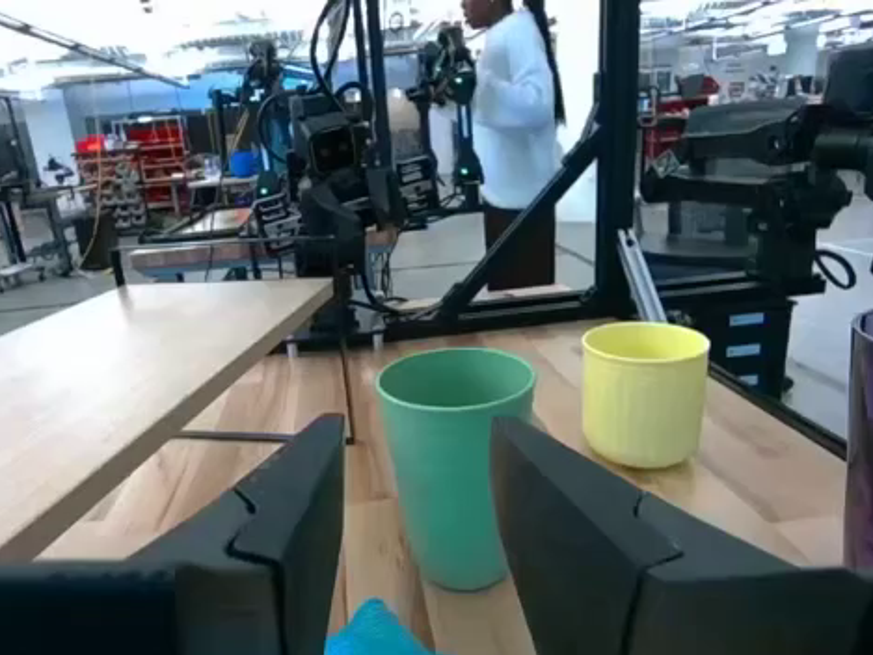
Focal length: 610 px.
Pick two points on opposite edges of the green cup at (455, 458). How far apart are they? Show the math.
Actual span ≈ 13.8 cm
Edge pixels: (455, 347), (455, 590)
Span in pixels = 590 − 347 = 243 px
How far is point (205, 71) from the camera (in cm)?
453.9
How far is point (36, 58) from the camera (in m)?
4.562
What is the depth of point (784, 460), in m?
0.427
